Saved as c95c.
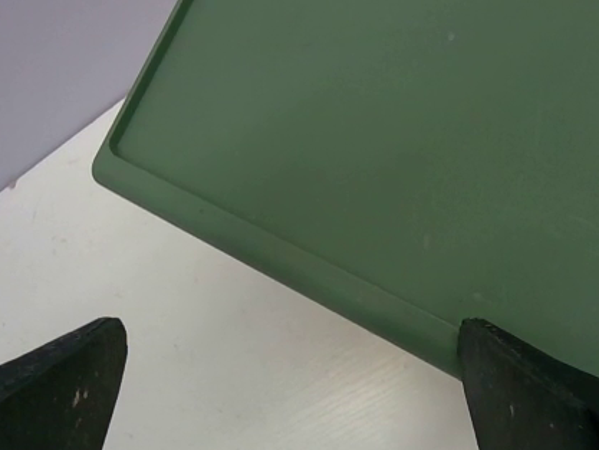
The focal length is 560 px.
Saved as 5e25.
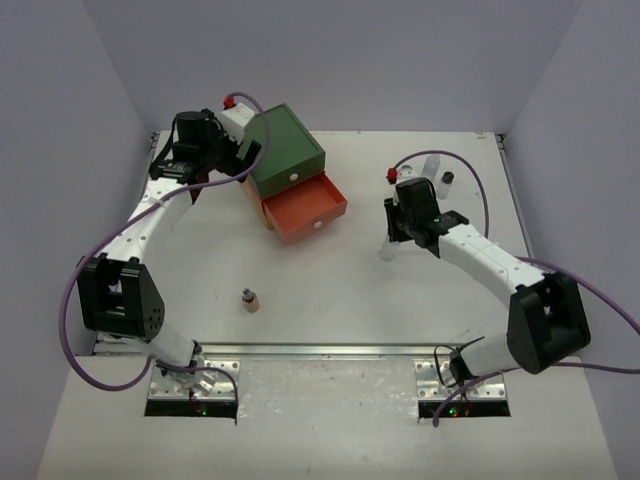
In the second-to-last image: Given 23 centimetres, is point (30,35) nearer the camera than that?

no

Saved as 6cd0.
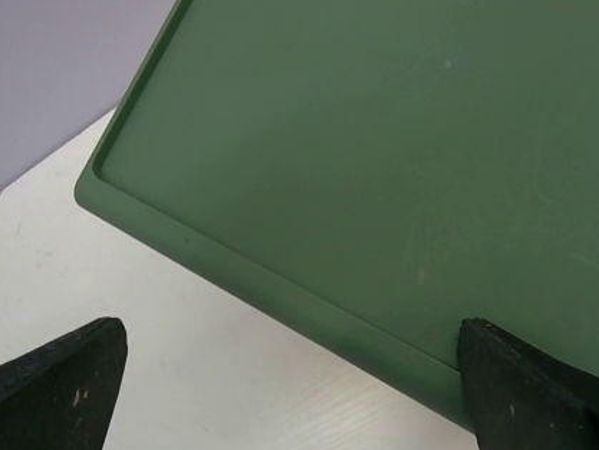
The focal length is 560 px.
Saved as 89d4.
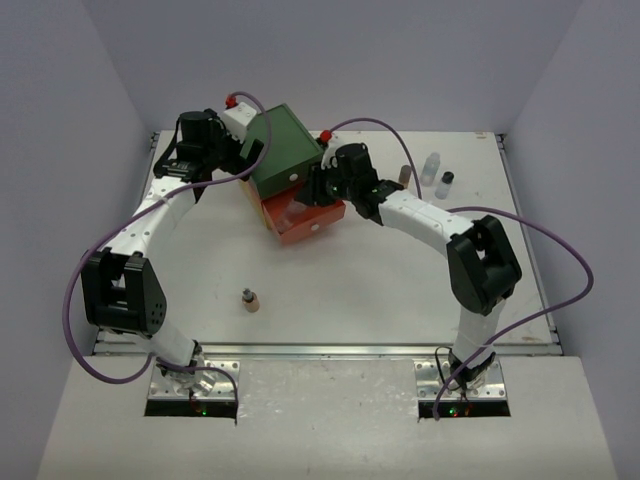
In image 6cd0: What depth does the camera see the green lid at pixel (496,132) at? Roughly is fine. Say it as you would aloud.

sixteen centimetres

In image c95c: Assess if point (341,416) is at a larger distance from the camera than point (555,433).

yes

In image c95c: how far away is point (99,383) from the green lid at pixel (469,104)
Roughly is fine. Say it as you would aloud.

thirteen centimetres

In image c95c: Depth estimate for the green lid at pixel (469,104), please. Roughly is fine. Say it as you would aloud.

seventeen centimetres

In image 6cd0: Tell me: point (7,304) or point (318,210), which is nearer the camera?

point (318,210)

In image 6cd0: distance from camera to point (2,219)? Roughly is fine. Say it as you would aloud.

forty-nine centimetres

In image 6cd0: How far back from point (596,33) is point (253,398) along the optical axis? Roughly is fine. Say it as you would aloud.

twenty-two centimetres

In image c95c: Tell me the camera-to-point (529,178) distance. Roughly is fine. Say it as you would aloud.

sixteen centimetres

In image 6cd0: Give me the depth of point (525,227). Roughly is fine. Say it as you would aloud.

fifteen centimetres

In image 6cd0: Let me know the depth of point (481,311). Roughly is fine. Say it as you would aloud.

fifteen centimetres

